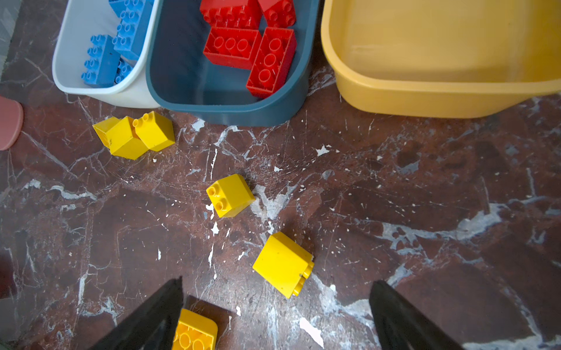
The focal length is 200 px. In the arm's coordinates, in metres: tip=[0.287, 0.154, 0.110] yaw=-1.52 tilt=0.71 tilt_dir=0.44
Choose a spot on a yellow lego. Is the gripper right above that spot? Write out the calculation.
Yellow lego: at (230, 194)
Where the gripper would land: (301, 258)
Gap right in the image ≈ -0.070 m
Gap up in the image ≈ 0.052 m
Image right, in the arm's axes = (cos(yaw), sin(yaw)) = (cos(-1.52), sin(-1.52)) = (0.051, -0.999)
Image up, in the arm's axes = (-sin(yaw), cos(yaw)) = (0.999, 0.051)
Move = gap right × image right + gap up × image up = -0.070 × (0.051, -0.999) + 0.052 × (0.999, 0.051) = (0.048, 0.073) m
Goal = tip + move = (0.287, 0.154) + (0.048, 0.073) = (0.335, 0.227) m
Length of the move = √(0.048² + 0.073²) = 0.087 m
Lined up (within 0.02 m)? 0.087 ≥ 0.02, so no
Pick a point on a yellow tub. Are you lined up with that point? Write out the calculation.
Yellow tub: at (453, 59)
Where the gripper would land: (301, 258)
Gap right in the image ≈ 0.132 m
Gap up in the image ≈ 0.159 m
Image right, in the arm's axes = (cos(yaw), sin(yaw)) = (cos(-1.52), sin(-1.52)) = (0.051, -0.999)
Image up, in the arm's axes = (-sin(yaw), cos(yaw)) = (0.999, 0.051)
Move = gap right × image right + gap up × image up = 0.132 × (0.051, -0.999) + 0.159 × (0.999, 0.051) = (0.166, -0.124) m
Goal = tip + move = (0.287, 0.154) + (0.166, -0.124) = (0.453, 0.030) m
Length of the move = √(0.166² + (-0.124)²) = 0.207 m
Lined up (within 0.02 m)? 0.207 ≥ 0.02, so no
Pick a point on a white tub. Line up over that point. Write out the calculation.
White tub: at (90, 18)
Where the gripper would land: (301, 258)
Gap right in the image ≈ -0.285 m
Gap up in the image ≈ 0.284 m
Image right, in the arm's axes = (cos(yaw), sin(yaw)) = (cos(-1.52), sin(-1.52)) = (0.051, -0.999)
Image up, in the arm's axes = (-sin(yaw), cos(yaw)) = (0.999, 0.051)
Move = gap right × image right + gap up × image up = -0.285 × (0.051, -0.999) + 0.284 × (0.999, 0.051) = (0.269, 0.299) m
Goal = tip + move = (0.287, 0.154) + (0.269, 0.299) = (0.556, 0.453) m
Length of the move = √(0.269² + 0.299²) = 0.402 m
Already lined up (within 0.02 m)? 0.402 ≥ 0.02, so no
